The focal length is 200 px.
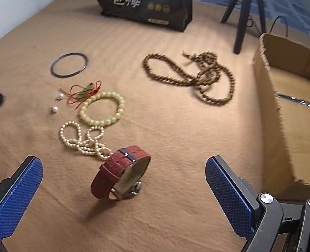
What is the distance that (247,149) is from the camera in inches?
8.74

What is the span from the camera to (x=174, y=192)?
19.5 centimetres

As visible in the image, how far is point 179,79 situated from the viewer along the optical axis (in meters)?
0.290

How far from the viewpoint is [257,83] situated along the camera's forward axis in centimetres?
28.2

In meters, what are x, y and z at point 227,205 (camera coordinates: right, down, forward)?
(0.038, 0.041, 0.089)

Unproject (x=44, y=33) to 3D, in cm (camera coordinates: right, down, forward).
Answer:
(-26.8, -22.2, 38.0)

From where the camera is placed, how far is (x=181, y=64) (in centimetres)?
31.0

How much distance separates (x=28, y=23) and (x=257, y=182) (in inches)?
25.55

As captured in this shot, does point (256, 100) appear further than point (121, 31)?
No

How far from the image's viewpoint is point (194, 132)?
23.6 cm

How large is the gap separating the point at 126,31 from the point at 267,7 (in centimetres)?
58.3

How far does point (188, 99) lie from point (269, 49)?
188 millimetres

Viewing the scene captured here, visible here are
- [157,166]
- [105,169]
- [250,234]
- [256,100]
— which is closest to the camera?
[250,234]

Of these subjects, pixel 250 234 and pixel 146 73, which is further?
pixel 146 73

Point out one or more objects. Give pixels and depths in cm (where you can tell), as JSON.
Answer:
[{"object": "dark bangle", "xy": [52, 67]}, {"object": "open cardboard box", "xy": [301, 137]}, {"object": "tripod", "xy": [245, 10], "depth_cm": 29.8}, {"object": "red-strap watch", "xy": [121, 175], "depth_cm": 15.4}, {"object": "pale green bead bracelet", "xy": [120, 108]}, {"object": "red-cord charm", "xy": [84, 89]}]

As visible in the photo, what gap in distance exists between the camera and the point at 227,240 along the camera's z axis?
16.5 centimetres

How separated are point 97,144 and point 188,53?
0.742ft

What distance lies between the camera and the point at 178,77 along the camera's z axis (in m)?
0.293
